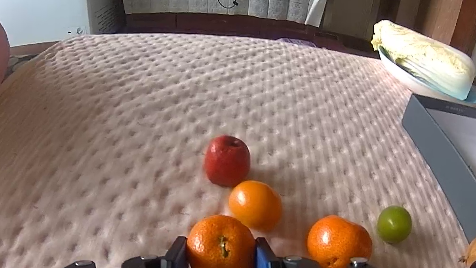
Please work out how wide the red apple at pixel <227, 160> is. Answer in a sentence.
The red apple at pixel <227, 160> is approximately 3.4 centimeters in width.
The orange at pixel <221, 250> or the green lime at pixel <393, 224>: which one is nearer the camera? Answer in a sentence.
Depth-wise, of the orange at pixel <221, 250> and the green lime at pixel <393, 224>, the nearer is the orange.
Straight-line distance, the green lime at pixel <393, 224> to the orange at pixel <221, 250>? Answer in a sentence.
The segment joining the green lime at pixel <393, 224> and the orange at pixel <221, 250> has a length of 12.3 centimeters.
